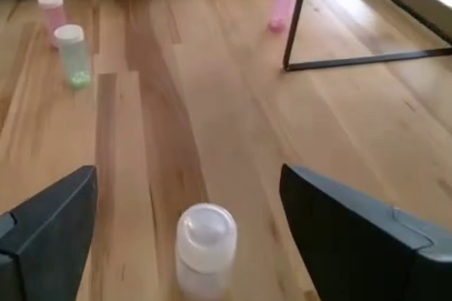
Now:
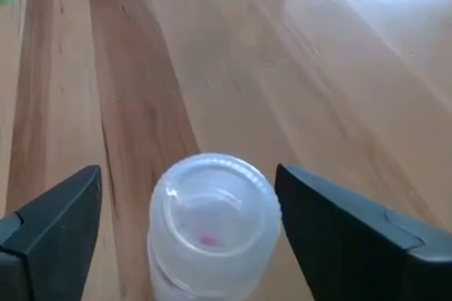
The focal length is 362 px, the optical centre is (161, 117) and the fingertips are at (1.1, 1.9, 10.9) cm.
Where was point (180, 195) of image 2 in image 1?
[191, 223]
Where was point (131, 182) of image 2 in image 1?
[167, 222]
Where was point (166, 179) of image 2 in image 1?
[185, 215]
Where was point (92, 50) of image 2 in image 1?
[142, 128]
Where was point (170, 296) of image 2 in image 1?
[188, 278]
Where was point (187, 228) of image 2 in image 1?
[194, 237]
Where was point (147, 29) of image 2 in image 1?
[179, 114]
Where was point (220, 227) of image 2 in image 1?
[210, 238]
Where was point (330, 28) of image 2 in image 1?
[307, 117]
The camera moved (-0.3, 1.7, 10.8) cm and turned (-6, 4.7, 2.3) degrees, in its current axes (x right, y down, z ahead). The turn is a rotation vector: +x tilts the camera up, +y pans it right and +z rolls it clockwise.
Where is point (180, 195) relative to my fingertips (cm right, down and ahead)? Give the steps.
Same point in image 1: (191, 223)
Lens distortion: small
With the camera's turn undone = (191, 223) rotated by (6, -4.7, -2.3) degrees = (164, 182)
Parallax in x = 164 - 180 = -16 px
Pixels from centre = 164 - 161 = 3 px
Depth = (focal length × move right - pixels from centre × move ahead) / parallax = (362 × (-0.3) - 3 × 10.8) / (-16) = (-108.6 - 32.4) / (-16) = -141 / (-16) = 8.8 cm
Right of the camera = (x - centre x) × depth / focal length = (180 - 161) × 8.8 / 362 = 0.5 cm
Down from the camera = (y - centre y) × depth / focal length = (195 - 117) × 8.8 / 362 = 1.9 cm
Offset = (right, down, depth) - fingertips = (0.5, 1.9, 8.8) - (1.1, 1.9, 10.9) = (-0.6, 0.0, -2.1) cm
Is that point where the fingertips would close? yes
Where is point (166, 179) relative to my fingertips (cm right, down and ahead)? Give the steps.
Same point in image 1: (185, 215)
Lens distortion: small
With the camera's turn undone = (185, 215) rotated by (6, -4.7, -2.3) degrees = (158, 175)
Parallax in x = 158 - 166 = -8 px, too small to triangulate
Depth by eye ≈ 9.2 cm
Right of the camera = (x - centre x) × depth / focal length = (166 - 161) × 9.2 / 362 = 0.1 cm
Down from the camera = (y - centre y) × depth / focal length = (179 - 117) × 9.2 / 362 = 1.6 cm
Offset = (right, down, depth) - fingertips = (0.1, 1.6, 9.2) - (1.1, 1.9, 10.9) = (-1.0, -0.3, -1.7) cm
Is that point where the fingertips would close? yes
